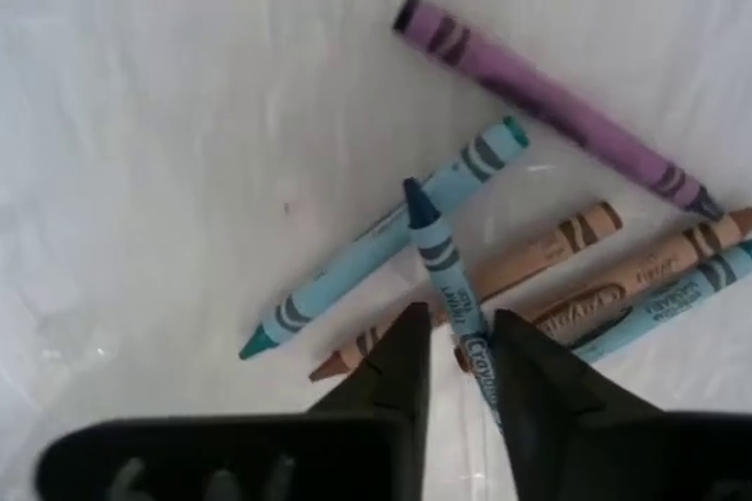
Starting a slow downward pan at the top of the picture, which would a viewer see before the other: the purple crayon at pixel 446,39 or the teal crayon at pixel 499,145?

The purple crayon

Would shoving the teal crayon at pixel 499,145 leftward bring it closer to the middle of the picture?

Yes

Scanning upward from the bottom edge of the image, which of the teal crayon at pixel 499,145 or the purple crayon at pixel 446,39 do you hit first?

The teal crayon

